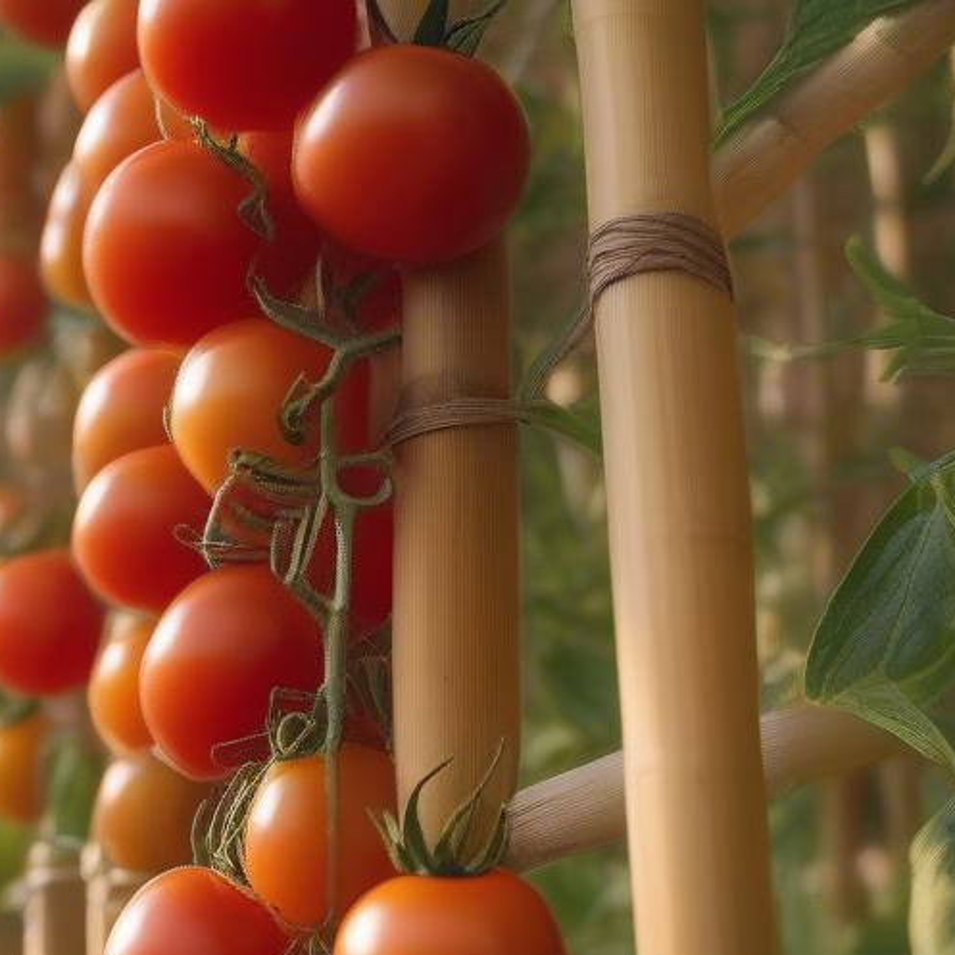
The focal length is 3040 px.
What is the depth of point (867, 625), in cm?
50.2
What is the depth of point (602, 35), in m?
0.52
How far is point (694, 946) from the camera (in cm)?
47.7
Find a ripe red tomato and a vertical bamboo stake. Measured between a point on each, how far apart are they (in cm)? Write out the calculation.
Ripe red tomato: at (187, 244), depth ≈ 57.0 cm
Vertical bamboo stake: at (669, 508), depth ≈ 49.4 cm
Offset across the image ≈ 9.4 cm
Depth offset = 57.0 − 49.4 = 7.6 cm
Distance = √(offset across the image² + depth offset²) = √(9.4² + 7.6²) = 12.1 cm
